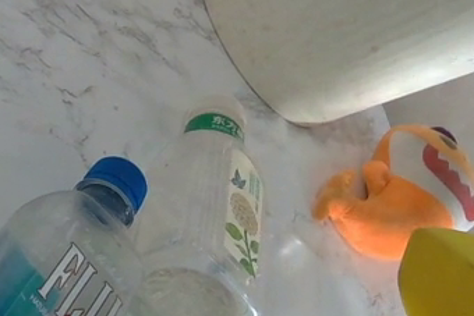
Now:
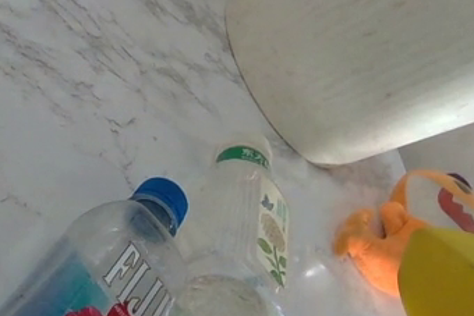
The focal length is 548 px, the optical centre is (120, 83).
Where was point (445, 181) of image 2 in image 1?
[430, 137]
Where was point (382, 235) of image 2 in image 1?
[364, 197]
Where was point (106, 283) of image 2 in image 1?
[41, 296]
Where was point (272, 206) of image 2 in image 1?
[244, 183]
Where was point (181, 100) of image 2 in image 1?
[147, 63]
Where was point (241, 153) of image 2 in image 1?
[212, 122]
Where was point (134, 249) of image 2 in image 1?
[77, 252]
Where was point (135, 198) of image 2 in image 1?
[84, 184]
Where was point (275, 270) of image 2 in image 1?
[245, 258]
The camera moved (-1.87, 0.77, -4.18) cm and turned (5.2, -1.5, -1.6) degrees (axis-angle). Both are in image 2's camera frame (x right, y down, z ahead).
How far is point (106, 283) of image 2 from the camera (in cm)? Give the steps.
Match in image 1: (41, 296)
Lens distortion: small
Corrected for the turn = (41, 296) rotated by (-5.2, 1.5, 1.6) degrees = (46, 352)
Parallax in y = 352 - 283 = 69 px
Pixels from centre = 352 - 83 = 269 px
Depth = (focal length * move down - pixels from centre * move ahead) / parallax = (548 * 0.77 - 269 * (-4.18)) / 69 = (421.96 - (-1124.42)) / 69 = 1546.38 / 69 = 22.4 cm
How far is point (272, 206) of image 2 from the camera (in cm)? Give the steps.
Match in image 1: (244, 183)
Lens distortion: small
Corrected for the turn = (244, 183) rotated by (-5.2, 1.5, 1.6) degrees = (258, 240)
Parallax in y = 240 - 206 = 34 px
Pixels from centre = 240 - 83 = 157 px
Depth = (focal length * move down - pixels from centre * move ahead) / parallax = (548 * 0.77 - 157 * (-4.18)) / 34 = (421.96 - (-656.26)) / 34 = 1078.22 / 34 = 31.7 cm
